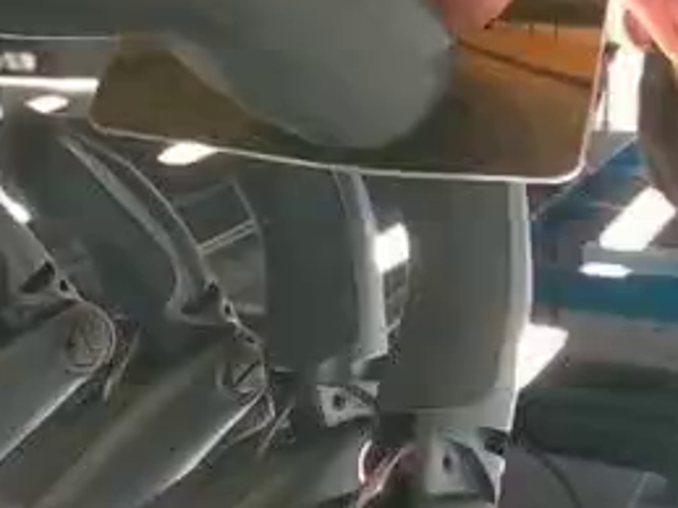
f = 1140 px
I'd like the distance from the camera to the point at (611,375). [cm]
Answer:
Depth: 400 cm.
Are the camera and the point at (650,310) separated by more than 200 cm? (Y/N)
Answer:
Y.
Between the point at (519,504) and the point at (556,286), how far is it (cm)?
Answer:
The distance is about 114 cm.
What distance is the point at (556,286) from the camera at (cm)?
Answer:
About 431 cm.
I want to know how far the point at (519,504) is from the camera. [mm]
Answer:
Roughly 3411 mm from the viewpoint.
